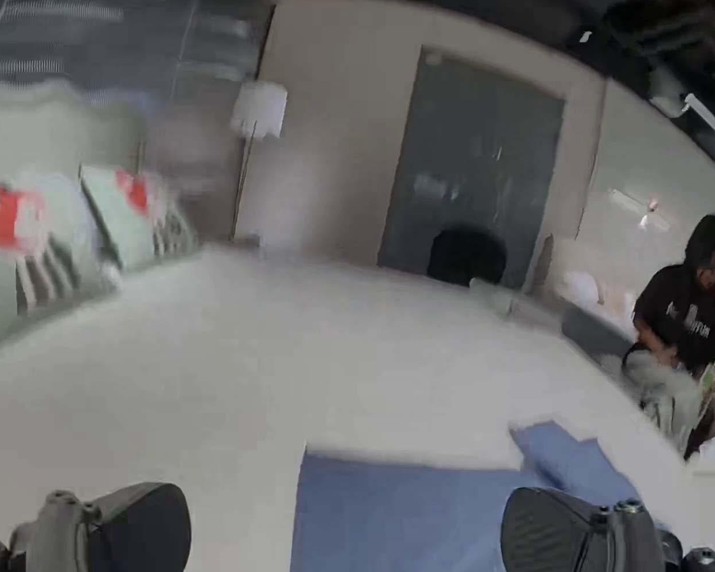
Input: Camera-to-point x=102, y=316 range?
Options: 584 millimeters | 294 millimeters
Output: 584 millimeters
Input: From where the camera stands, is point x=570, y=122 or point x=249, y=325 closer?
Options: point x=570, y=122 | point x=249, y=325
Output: point x=249, y=325
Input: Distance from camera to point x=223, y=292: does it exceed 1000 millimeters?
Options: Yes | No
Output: No
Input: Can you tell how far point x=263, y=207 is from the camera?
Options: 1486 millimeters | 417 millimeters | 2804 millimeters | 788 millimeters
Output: 2804 millimeters
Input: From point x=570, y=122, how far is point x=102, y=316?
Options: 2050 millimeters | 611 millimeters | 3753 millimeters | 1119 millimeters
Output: 3753 millimeters
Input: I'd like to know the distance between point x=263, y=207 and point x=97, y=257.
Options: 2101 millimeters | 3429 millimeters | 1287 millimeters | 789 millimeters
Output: 2101 millimeters
